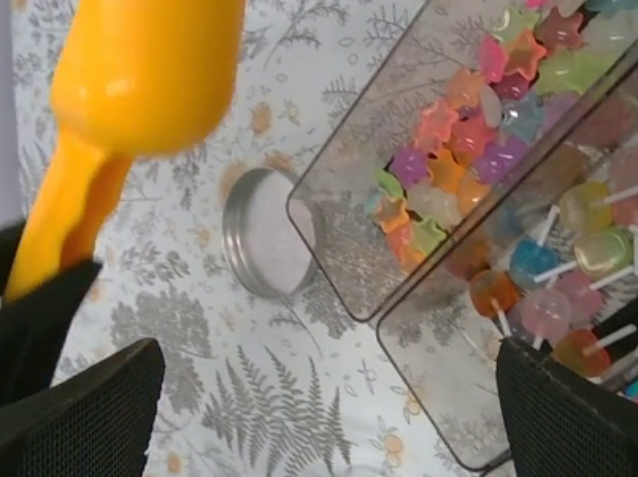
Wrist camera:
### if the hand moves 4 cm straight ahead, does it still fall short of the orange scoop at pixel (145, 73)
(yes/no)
yes

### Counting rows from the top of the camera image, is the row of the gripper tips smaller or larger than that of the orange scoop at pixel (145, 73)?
larger

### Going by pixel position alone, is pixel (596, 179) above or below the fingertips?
above

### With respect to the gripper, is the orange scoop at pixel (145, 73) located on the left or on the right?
left

